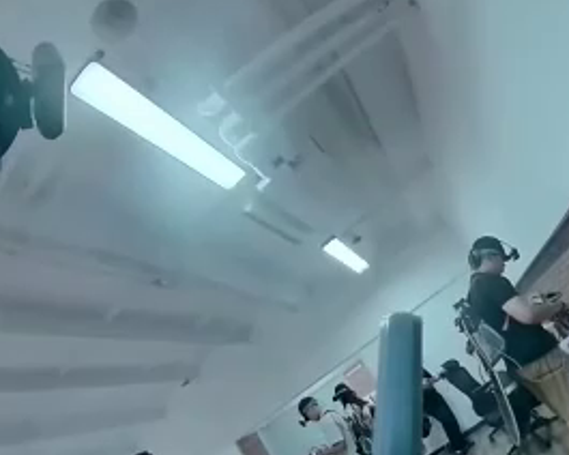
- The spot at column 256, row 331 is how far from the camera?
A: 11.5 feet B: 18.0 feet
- B: 18.0 feet
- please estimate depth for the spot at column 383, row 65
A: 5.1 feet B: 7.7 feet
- B: 7.7 feet
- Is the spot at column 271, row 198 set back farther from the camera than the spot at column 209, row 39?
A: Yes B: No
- A: Yes
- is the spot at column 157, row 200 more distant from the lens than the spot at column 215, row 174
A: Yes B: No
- A: Yes
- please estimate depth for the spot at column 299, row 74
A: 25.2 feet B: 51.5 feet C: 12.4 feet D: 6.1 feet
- D: 6.1 feet
